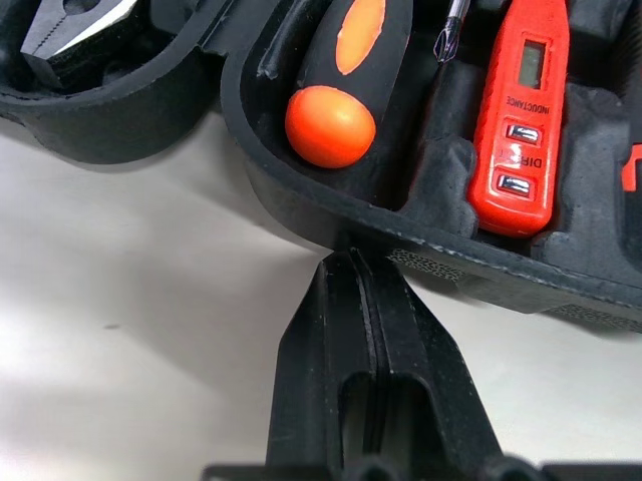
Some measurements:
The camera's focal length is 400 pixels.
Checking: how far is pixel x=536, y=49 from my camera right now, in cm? 10.7 cm.
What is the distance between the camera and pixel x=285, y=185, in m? 0.082 m.
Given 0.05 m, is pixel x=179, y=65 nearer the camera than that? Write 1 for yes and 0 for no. 0
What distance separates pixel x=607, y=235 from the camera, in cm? 8.9 cm.
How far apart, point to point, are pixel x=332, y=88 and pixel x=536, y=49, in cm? 5.9 cm.
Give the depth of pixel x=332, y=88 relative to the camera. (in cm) 9.7 cm.
